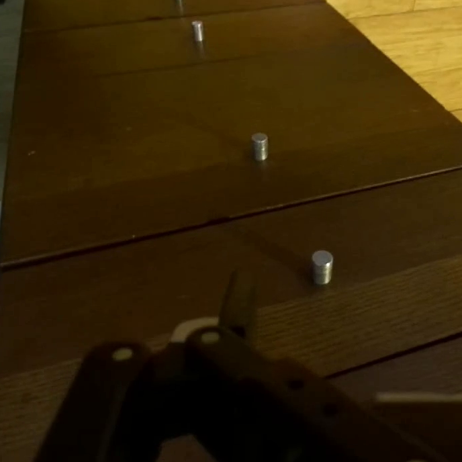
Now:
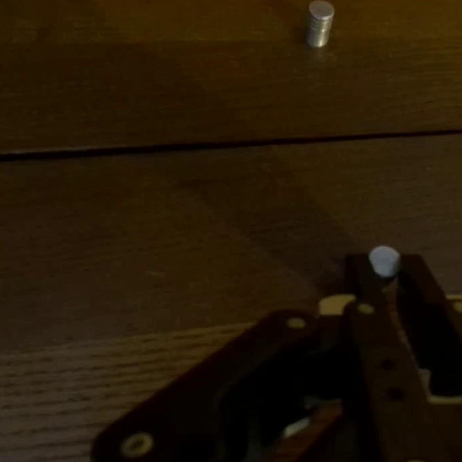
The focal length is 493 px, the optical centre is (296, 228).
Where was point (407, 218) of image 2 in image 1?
[335, 240]
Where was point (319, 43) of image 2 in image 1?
[262, 158]
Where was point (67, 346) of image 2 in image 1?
[135, 343]
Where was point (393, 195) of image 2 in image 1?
[325, 230]
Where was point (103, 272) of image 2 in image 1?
[150, 301]
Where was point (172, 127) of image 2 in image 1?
[178, 218]
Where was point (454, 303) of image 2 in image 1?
on the gripper
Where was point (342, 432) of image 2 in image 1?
on the gripper
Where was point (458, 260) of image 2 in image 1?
[372, 257]
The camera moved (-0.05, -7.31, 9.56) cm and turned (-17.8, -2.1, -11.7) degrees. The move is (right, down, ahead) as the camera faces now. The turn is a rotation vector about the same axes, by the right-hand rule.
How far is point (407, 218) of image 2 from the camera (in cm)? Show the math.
In image 1: (335, 240)
Lens distortion: small
Corrected for the turn = (335, 240) rotated by (17.8, 2.1, 11.7) degrees = (368, 94)
Parallax in y = 94 - 218 = -124 px
Pixels from centre = 94 - 228 = -134 px
Depth = (focal length × move down - pixels from centre × move ahead) / parallax = (493 × (-7.31) - (-134) × 9.56) / (-124) = (-3603.83 - (-1281.04)) / (-124) = -2322.79 / (-124) = 18.7 cm
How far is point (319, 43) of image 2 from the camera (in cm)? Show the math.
In image 1: (262, 158)
Lens distortion: small
Corrected for the turn = (262, 158) rotated by (17.8, 2.1, 11.7) degrees = (311, -14)
Parallax in y = -14 - 43 = -57 px
Pixels from centre = -14 - 228 = -242 px
Depth = (focal length × move down - pixels from centre × move ahead) / parallax = (493 × (-7.31) - (-242) × 9.56) / (-57) = (-3603.83 - (-2313.52)) / (-57) = -1290.31 / (-57) = 22.6 cm
